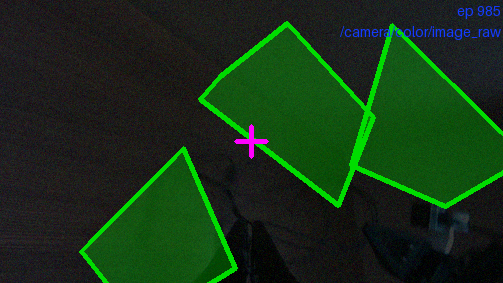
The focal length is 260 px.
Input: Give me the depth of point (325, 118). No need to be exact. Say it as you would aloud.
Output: eighty-one centimetres
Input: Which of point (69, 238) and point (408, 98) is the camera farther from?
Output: point (408, 98)
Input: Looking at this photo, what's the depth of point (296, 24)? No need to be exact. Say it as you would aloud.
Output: forty-eight centimetres
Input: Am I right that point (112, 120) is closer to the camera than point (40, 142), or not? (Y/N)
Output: N
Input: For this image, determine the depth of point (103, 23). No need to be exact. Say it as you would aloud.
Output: thirty-eight centimetres
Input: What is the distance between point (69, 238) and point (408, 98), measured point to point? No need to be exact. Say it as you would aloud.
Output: eighty centimetres
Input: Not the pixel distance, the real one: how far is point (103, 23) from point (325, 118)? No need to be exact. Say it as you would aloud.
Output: sixty-three centimetres
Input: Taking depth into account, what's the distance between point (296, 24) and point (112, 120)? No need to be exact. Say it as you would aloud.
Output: thirty-six centimetres
